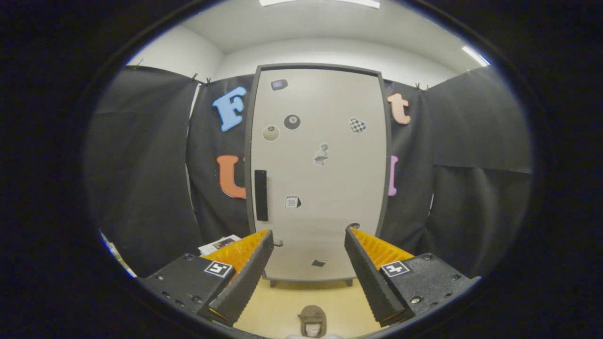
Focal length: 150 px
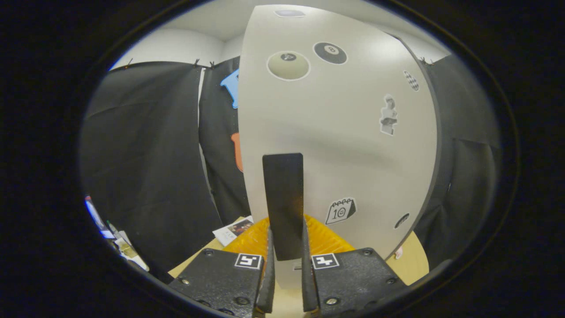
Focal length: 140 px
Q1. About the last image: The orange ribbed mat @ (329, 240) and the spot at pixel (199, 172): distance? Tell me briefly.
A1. It's about 1133 mm.

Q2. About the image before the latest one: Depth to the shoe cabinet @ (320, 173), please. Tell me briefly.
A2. Somewhere near 391 mm.

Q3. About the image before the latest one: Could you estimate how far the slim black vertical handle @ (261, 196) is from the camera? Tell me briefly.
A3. It's roughly 393 mm from the lens.

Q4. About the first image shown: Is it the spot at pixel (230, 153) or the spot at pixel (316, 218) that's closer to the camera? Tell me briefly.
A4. The spot at pixel (316, 218).

